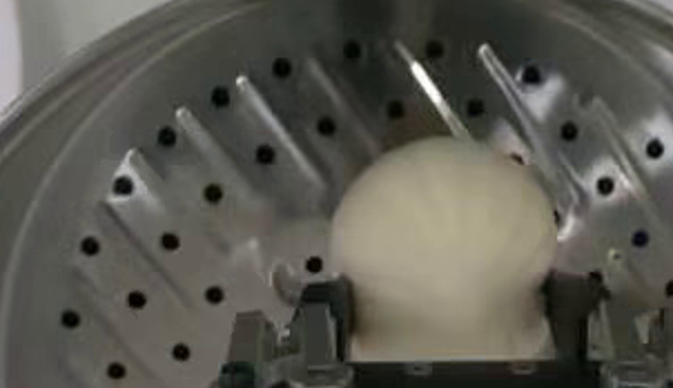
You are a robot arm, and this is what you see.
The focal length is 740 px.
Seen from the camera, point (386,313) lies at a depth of 22cm.
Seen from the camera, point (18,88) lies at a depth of 38cm.
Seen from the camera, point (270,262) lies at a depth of 27cm.
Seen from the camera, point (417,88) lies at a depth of 25cm.
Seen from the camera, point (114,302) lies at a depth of 28cm.
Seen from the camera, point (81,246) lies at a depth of 27cm.
